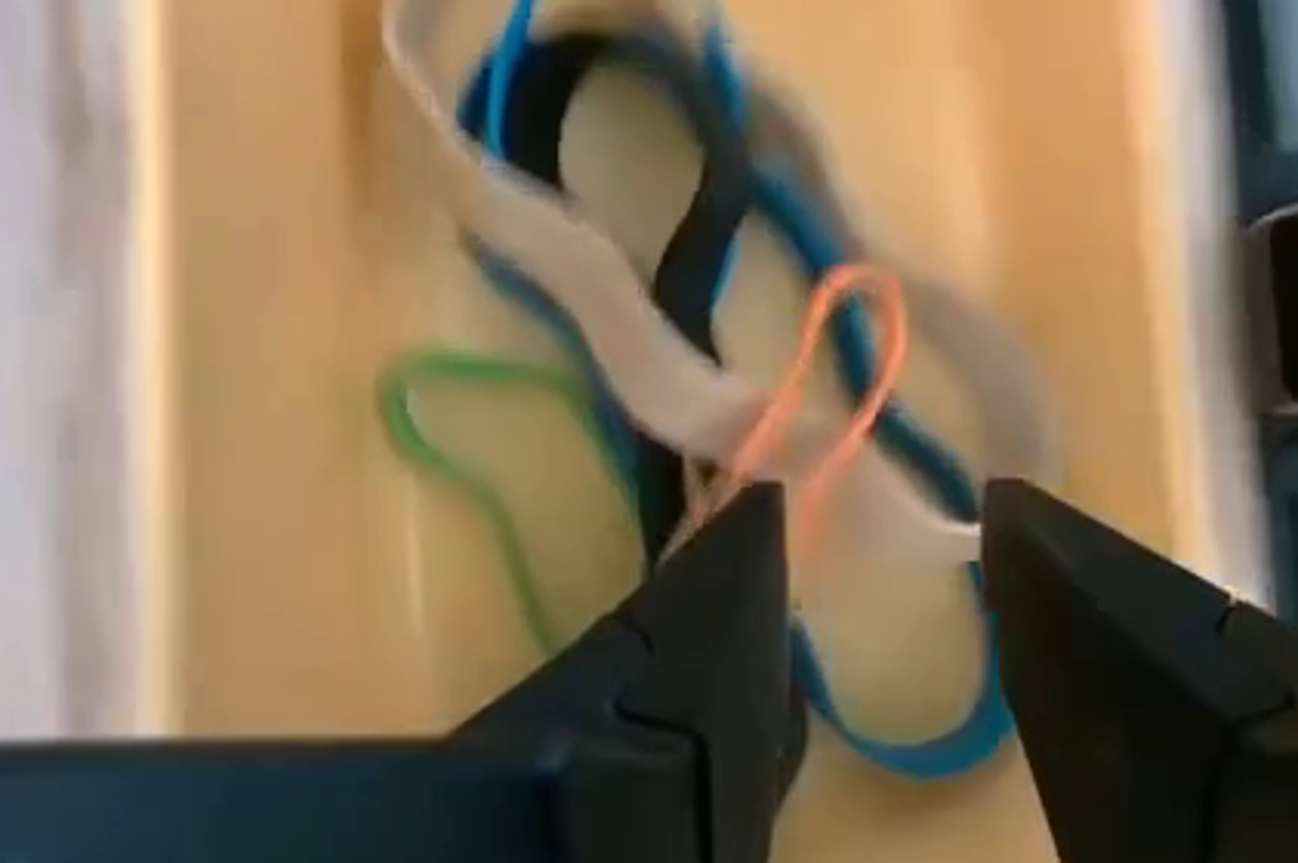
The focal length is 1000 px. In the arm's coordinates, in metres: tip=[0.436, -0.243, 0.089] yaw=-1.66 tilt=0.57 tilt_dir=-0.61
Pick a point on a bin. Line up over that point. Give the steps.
Bin: pixel (254, 235)
Spot straight below the gripper: (712, 497)
Offset right in the image: about -0.080 m
Offset up in the image: about 0.045 m
Image right, in the arm's axes = (cos(yaw), sin(yaw)) = (cos(-1.66), sin(-1.66)) = (-0.089, -0.996)
Image up, in the arm's axes = (-sin(yaw), cos(yaw)) = (0.996, -0.089)
Move = offset right * image right + offset up * image up = -0.080 * (-0.089, -0.996) + 0.045 * (0.996, -0.089) = (0.052, 0.076) m
Goal = tip + move = (0.436, -0.243) + (0.052, 0.076) = (0.488, -0.167) m
Distance to move = sqrt(0.052^2 + 0.076^2) = 0.092 m
Lined up before moving (within 0.02 m)? 0.092 >= 0.02, so no
